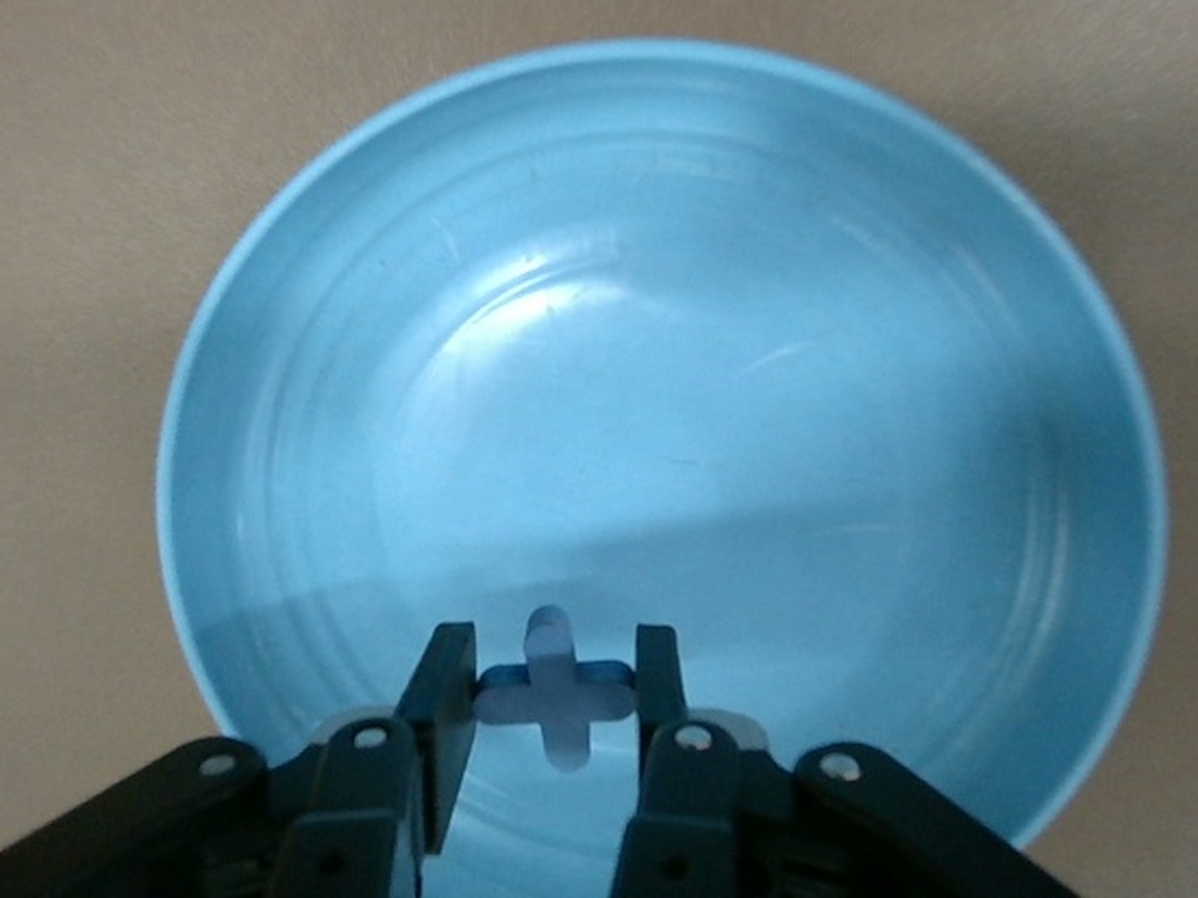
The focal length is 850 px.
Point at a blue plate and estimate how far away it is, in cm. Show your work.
Position in the image: (338, 288)
Endpoints: (176, 366), (1164, 479)
Apparent size = √((1164 − 176)² + (479 − 366)²) = 994 px
True size ≈ 18.7 cm
Distance = focal length × true size / apparent size = 850 × 18.7 / 994 = 16.0 cm
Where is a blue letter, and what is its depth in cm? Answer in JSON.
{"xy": [577, 681], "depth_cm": 15.2}
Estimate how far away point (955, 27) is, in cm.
16.6
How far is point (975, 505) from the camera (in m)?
0.18
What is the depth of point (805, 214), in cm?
16.8
